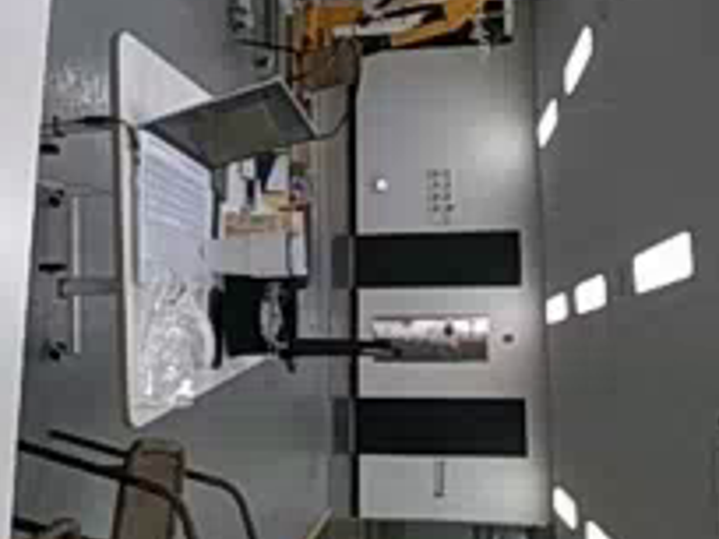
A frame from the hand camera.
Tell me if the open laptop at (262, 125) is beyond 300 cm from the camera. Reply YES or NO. NO.
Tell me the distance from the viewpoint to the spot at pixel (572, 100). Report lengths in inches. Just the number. 314.8
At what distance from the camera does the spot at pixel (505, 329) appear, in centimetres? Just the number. 985.3
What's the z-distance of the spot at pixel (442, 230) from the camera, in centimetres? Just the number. 983.9
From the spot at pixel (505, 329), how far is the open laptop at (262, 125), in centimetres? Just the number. 887.1
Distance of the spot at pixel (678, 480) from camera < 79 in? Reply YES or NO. NO.
